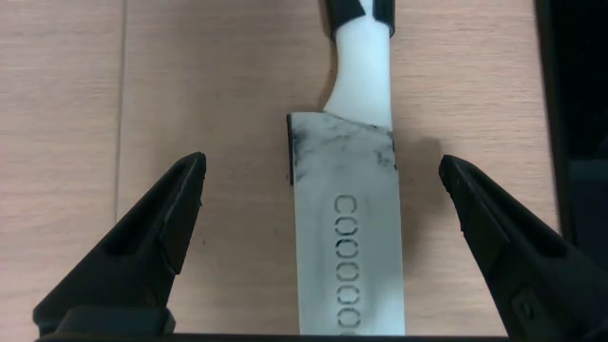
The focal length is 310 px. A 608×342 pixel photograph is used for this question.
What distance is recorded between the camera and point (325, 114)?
0.456ft

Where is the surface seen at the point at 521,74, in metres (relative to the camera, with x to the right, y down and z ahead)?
(0.114, -0.049, 0.159)

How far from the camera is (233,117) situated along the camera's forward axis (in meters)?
0.157

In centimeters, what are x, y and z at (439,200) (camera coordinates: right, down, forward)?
(6.8, 1.6, 15.2)

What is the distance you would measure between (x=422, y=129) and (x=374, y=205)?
5.1 centimetres

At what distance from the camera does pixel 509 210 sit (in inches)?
3.53

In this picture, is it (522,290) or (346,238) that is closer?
(522,290)

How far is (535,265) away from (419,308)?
8.4 cm

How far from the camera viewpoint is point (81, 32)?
0.534 ft

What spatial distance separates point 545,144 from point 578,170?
0.059ft

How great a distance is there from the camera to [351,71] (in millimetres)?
142

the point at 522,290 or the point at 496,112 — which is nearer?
the point at 522,290

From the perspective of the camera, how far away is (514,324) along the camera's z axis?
3.18 inches

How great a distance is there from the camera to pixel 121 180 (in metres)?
0.152

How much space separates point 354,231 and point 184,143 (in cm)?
9.3

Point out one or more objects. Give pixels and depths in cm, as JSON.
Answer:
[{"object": "blade", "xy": [347, 218], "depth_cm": 13.4}]

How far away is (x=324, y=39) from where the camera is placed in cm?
16.2

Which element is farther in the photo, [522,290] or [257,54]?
[257,54]
